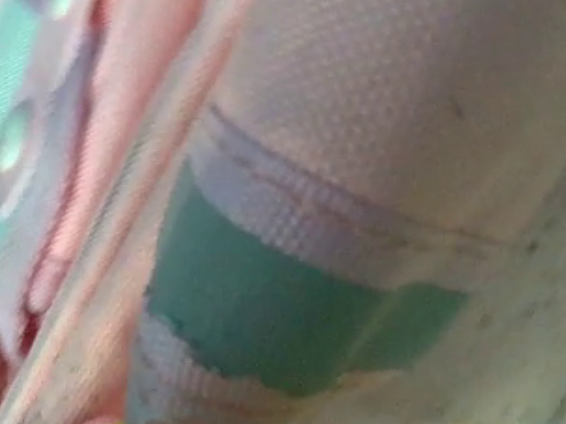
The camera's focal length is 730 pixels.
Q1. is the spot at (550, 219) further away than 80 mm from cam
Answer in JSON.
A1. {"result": true}

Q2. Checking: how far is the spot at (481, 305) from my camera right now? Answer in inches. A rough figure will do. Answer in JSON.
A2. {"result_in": 7}

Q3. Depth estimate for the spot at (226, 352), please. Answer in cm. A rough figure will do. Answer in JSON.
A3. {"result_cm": 6}

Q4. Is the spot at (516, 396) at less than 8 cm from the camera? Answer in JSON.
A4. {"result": false}

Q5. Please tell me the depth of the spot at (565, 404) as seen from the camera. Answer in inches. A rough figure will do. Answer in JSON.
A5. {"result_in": 6}

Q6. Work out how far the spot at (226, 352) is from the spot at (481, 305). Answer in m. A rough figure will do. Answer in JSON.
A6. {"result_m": 0.12}

